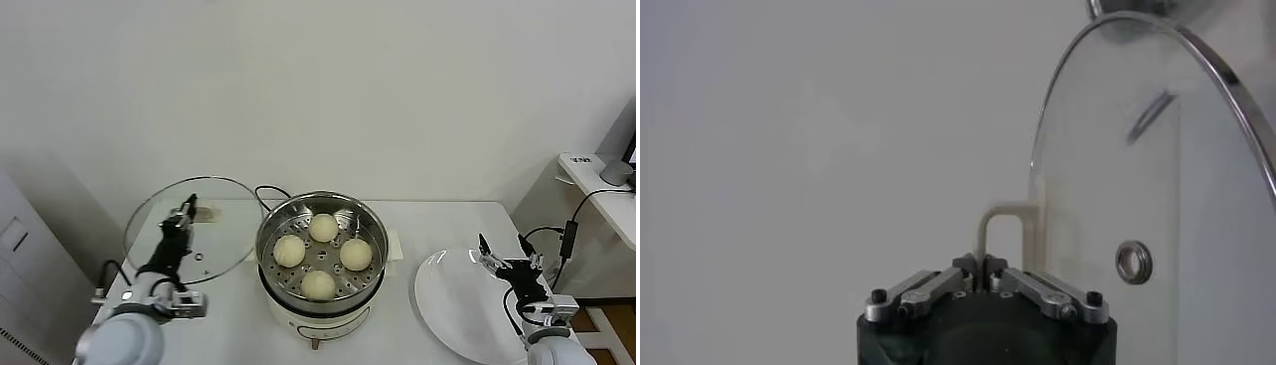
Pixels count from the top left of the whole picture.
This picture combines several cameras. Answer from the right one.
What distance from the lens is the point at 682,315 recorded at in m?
0.548

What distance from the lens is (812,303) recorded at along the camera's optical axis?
0.546m

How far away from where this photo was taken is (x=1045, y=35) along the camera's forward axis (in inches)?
20.78

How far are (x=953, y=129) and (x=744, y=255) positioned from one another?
1.353 ft

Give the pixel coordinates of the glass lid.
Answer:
[1117, 177]

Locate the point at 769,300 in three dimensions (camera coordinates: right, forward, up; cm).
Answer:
(-32.2, 54.8, -19.6)

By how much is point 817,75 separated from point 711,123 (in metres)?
0.200

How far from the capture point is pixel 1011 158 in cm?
53.6

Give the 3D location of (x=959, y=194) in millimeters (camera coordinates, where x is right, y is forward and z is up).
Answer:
(-1, 539, -18)

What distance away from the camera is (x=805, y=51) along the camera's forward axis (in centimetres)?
53.4

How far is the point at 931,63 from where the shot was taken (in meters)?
0.533

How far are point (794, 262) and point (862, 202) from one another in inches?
6.09

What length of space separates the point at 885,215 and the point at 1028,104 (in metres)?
0.297

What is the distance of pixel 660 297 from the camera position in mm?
548

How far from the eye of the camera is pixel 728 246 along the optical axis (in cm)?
54.7
